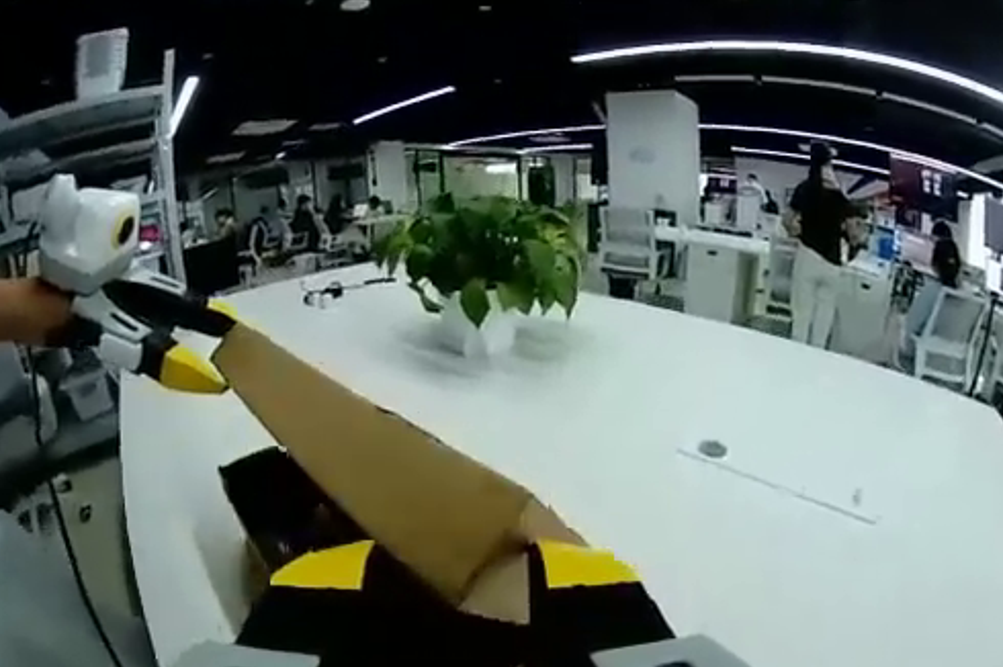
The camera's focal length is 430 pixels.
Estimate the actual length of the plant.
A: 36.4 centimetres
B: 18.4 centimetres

A

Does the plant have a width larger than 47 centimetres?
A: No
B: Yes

A

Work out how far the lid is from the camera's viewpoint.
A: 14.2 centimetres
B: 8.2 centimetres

A

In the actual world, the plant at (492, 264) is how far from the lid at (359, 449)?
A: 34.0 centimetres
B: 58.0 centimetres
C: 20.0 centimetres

B

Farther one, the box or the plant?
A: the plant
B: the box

A

